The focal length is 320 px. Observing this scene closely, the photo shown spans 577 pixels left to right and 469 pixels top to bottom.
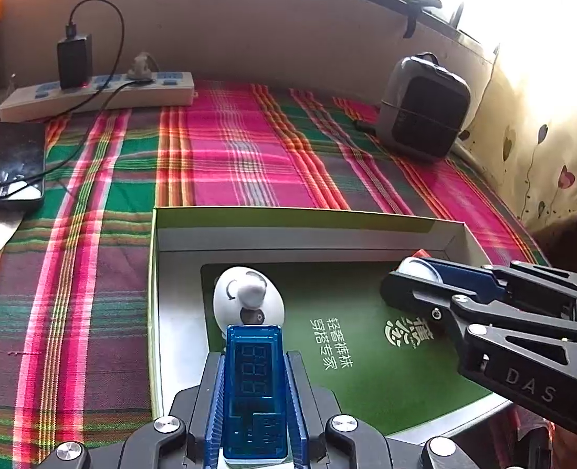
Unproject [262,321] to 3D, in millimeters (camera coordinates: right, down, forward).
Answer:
(-12, 42, 152)

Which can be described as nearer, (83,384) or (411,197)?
(83,384)

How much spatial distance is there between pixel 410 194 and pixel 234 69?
1.130 feet

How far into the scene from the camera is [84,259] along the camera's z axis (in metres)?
0.169

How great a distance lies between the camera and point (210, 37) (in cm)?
43.6

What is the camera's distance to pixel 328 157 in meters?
0.342

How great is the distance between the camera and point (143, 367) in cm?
13.4

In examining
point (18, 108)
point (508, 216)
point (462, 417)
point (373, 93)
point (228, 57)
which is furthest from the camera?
point (373, 93)

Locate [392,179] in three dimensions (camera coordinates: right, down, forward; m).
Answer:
(0.117, -0.063, 0.348)

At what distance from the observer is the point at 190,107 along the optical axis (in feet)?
1.189

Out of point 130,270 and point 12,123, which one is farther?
point 12,123

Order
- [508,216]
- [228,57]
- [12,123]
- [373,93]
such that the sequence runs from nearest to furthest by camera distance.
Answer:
[12,123] < [508,216] < [228,57] < [373,93]

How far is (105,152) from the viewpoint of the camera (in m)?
0.256

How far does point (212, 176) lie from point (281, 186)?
0.058 meters

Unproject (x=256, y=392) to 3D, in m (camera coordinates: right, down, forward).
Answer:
(-0.011, 0.056, 0.106)

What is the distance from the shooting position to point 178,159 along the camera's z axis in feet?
0.863

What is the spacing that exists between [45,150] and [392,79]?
39.7 centimetres

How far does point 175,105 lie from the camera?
355 millimetres

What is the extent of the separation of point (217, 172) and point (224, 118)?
0.388 feet

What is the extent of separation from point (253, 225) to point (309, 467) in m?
0.147

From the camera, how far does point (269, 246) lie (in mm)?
205

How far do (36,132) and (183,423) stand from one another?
0.327m

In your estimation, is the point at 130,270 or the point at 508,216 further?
the point at 508,216
